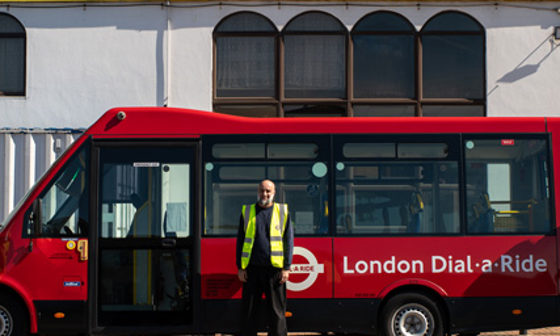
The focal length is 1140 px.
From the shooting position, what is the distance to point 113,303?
1207 cm

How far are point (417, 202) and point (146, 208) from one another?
2.93 meters

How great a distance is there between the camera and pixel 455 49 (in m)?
18.6

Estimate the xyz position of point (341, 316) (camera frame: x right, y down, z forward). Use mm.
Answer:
(653, 1577, 12036)

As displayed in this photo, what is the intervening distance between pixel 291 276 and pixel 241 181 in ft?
3.79

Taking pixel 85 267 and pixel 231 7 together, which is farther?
pixel 231 7

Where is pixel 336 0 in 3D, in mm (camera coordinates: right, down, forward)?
(921, -2730, 18531)

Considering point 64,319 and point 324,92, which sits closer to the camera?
point 64,319

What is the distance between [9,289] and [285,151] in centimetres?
327

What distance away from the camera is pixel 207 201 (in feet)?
40.1

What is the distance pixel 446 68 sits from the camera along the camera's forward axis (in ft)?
61.1

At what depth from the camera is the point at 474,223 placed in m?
12.2

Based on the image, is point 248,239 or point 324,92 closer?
point 248,239

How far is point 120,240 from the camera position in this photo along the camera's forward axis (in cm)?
1211

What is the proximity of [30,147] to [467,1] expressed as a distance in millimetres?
7798

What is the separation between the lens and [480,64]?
61.0 ft

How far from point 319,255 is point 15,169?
4.64m

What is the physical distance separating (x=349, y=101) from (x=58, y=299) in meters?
7.85

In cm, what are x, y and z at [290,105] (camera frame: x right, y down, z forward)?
(17, -103, 1870)

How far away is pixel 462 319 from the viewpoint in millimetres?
12086

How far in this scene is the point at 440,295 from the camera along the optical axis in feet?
39.8
